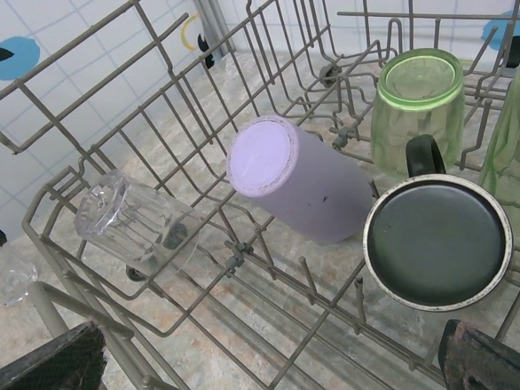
**If every pixel's x were replaced by width minus x, which side would the black handled mug near x=438, y=234 land on, left or right?**
left

**In a frame centered on the black handled mug near x=438, y=234 with image x pointing right, is the x coordinate of the lavender tumbler near x=314, y=188 negative or positive?**
negative

